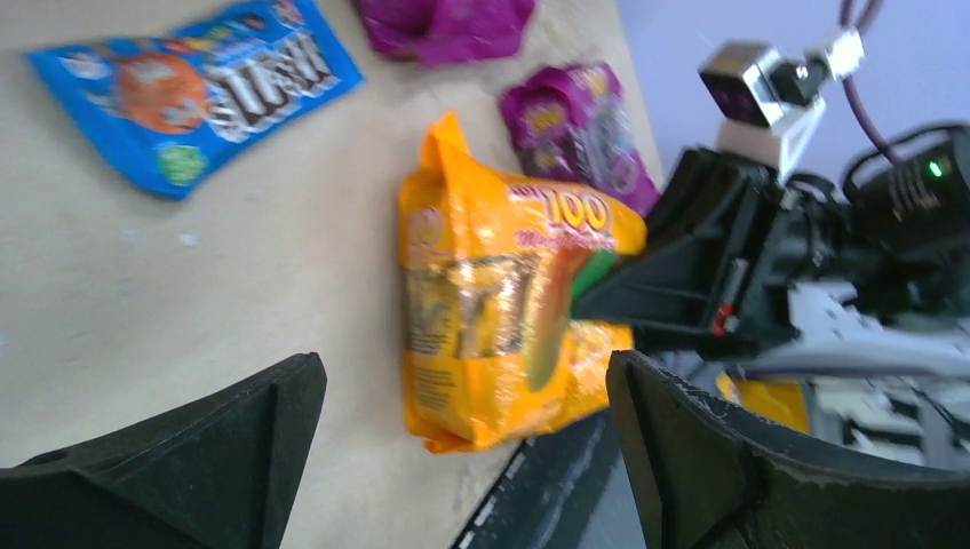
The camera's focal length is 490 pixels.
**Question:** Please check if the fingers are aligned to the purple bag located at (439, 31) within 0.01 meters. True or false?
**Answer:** false

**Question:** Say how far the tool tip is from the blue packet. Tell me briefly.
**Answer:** The separation between the fingertips and the blue packet measures 0.160 meters.

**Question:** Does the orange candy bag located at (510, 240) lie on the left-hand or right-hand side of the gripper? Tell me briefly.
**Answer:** Measured against the claw, the orange candy bag located at (510, 240) lies right.

